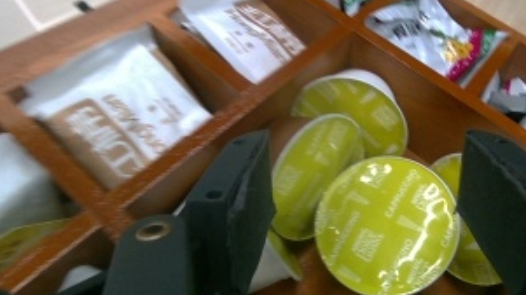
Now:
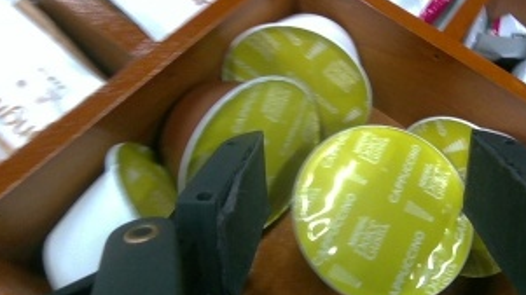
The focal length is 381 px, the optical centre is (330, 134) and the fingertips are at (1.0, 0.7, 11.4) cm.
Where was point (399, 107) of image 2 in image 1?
[426, 147]
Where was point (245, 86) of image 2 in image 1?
[319, 119]
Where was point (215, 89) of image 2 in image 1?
[292, 122]
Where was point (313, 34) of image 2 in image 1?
[365, 84]
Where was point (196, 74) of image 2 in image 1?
[274, 111]
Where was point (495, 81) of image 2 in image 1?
[504, 127]
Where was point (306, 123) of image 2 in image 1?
[356, 152]
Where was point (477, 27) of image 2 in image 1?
[492, 86]
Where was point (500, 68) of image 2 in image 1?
[509, 119]
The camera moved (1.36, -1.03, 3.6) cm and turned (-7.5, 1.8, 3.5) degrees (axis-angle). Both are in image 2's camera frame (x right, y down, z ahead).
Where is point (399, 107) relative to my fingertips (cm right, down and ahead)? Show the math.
Same point in image 1: (426, 147)
Lens distortion: small
With the camera's turn undone = (426, 147) rotated by (7.5, -1.8, -3.5) degrees = (413, 92)
Shift in y = 92 - 107 = -15 px
Pixels from centre = 92 - 134 = -42 px
Depth = (focal length · move down - pixels from centre · move ahead) / shift = (381 · (-1.03) - (-42) · 3.6) / (-15) = (-392.43 - (-151.2)) / (-15) = -241.23 / (-15) = 16.1 cm
Right of the camera = (x - centre x) · depth / focal length = (399 - 330) · 16.1 / 381 = 2.9 cm
Down from the camera = (y - centre y) · depth / focal length = (107 - 134) · 16.1 / 381 = -1.1 cm
From the fingertips = (right, down, depth) - fingertips = (2.9, -1.1, 16.1) - (1.0, 0.7, 11.4) = (1.9, -1.8, 4.7) cm
Is that point where the fingertips would close? no
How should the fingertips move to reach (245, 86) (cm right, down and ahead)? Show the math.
Same point in image 1: (319, 119)
Lens distortion: small
With the camera's turn undone = (319, 119) rotated by (7.5, -1.8, -3.5) degrees = (304, 70)
Shift in x = 304 - 245 = 59 px
Pixels from centre = 304 - 330 = -26 px
Depth = (focal length · move right - pixels from centre · move ahead) / shift = (381 · 1.36 - (-26) · 3.6) / 59 = (518.16 - (-93.6)) / 59 = 611.76 / 59 = 10.4 cm
Right of the camera = (x - centre x) · depth / focal length = (245 - 330) · 10.4 / 381 = -2.3 cm
Down from the camera = (y - centre y) · depth / focal length = (86 - 134) · 10.4 / 381 = -1.3 cm
From the fingertips = (right, down, depth) - fingertips = (-2.3, -1.3, 10.4) - (1.0, 0.7, 11.4) = (-3.3, -2.0, -1.0) cm
Is that point where the fingertips would close? no
